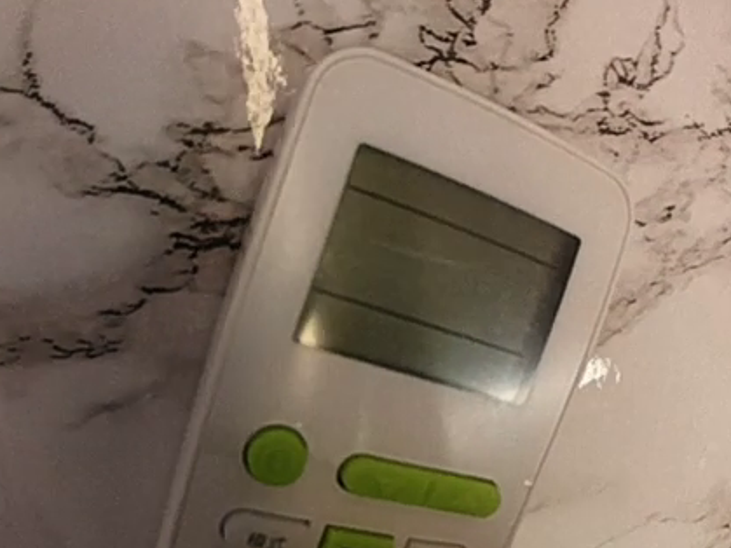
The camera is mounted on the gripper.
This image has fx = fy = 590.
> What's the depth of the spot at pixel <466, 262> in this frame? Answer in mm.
I'd say 80 millimeters.
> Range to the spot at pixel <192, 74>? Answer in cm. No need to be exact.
Estimated at 8 centimeters.
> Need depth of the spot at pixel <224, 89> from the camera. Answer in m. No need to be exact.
Its depth is about 0.08 meters.
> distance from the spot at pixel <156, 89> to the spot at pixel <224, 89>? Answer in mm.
Close to 10 millimeters.
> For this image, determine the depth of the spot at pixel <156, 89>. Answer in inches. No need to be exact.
That's 3 inches.
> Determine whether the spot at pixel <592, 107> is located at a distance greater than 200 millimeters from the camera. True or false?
False
